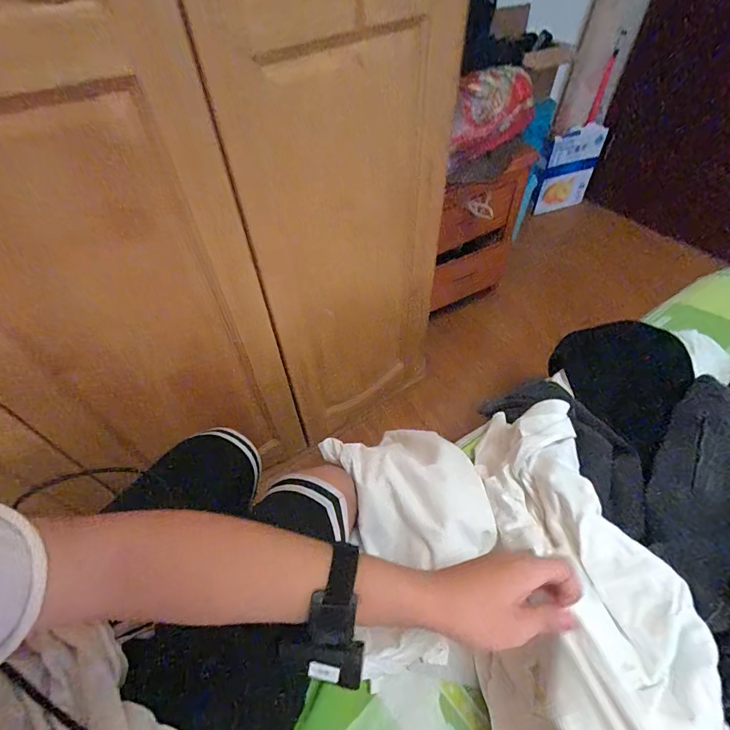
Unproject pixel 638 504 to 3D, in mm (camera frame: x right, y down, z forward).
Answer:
(333, 170, 494)

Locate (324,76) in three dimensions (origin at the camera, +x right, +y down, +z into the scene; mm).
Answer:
(-47, -338, 476)

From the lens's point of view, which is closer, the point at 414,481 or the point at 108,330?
the point at 414,481

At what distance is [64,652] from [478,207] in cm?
108.4

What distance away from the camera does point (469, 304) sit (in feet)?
4.20

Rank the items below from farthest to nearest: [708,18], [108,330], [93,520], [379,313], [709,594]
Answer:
[708,18]
[379,313]
[108,330]
[709,594]
[93,520]

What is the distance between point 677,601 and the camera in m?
0.38

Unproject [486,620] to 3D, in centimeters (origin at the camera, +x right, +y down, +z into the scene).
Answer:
(9.5, 19.9, 31.7)

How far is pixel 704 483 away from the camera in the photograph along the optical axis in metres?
0.50

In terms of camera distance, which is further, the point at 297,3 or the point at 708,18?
the point at 708,18

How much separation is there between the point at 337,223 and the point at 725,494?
66.4 cm

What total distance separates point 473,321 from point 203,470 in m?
0.98

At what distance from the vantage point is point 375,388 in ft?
3.39

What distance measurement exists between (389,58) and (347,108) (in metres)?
0.08

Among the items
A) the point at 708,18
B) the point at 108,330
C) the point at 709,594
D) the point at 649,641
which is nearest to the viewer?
the point at 649,641

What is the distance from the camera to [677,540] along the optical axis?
1.519 ft

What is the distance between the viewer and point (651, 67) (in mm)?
1290

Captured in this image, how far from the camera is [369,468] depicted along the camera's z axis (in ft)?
1.86

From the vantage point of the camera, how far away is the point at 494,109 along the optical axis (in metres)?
0.91

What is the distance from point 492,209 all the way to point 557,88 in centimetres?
61.2

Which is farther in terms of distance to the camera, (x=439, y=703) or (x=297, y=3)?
(x=439, y=703)

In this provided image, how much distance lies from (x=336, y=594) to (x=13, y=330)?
0.56 meters

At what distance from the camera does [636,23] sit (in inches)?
48.06
